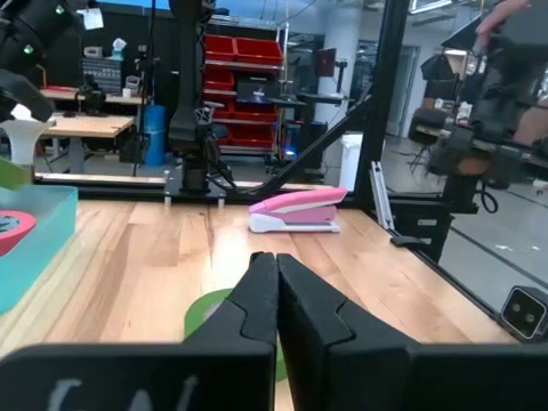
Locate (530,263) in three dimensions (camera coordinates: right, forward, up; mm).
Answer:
(1684, 2560, -382)

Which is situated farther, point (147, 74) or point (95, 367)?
point (147, 74)

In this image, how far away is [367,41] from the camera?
4191 mm

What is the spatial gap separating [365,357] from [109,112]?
3312 millimetres

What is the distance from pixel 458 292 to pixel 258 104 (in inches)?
133.99

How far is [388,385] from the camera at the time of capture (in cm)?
4.2

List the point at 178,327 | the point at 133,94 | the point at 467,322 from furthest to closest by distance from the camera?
1. the point at 133,94
2. the point at 467,322
3. the point at 178,327

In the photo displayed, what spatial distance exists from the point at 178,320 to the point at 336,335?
13.99 inches

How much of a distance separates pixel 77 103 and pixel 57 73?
588 mm

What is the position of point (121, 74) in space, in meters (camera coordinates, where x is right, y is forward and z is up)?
(-1.374, 3.224, 1.177)

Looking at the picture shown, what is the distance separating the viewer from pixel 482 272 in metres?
2.35

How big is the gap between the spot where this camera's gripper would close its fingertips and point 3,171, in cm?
38.0

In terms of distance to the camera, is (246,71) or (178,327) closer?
(178,327)

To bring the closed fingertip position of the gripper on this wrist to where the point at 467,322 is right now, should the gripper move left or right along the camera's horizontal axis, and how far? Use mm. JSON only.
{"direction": "right", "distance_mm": 225}

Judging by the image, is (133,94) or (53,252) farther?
(133,94)

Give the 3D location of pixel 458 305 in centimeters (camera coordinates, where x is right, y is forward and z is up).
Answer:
(23.2, 48.4, -12.7)

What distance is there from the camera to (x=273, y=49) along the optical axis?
3.76 m

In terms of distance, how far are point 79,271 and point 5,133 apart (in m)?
0.31

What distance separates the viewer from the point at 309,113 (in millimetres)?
3646

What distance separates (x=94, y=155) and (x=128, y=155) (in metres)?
0.28

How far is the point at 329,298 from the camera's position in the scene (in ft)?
0.25

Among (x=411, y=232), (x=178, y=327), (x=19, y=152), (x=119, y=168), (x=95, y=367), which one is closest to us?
(x=95, y=367)

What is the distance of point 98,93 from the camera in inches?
100.92

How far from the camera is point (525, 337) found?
0.42 m

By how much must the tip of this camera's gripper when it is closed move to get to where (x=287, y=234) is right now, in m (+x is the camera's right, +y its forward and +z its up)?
(0.020, 0.533, -0.030)

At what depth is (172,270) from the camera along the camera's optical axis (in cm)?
48.2

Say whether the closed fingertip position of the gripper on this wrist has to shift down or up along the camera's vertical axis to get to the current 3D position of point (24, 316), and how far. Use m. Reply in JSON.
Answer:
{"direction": "down", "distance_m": 0.094}
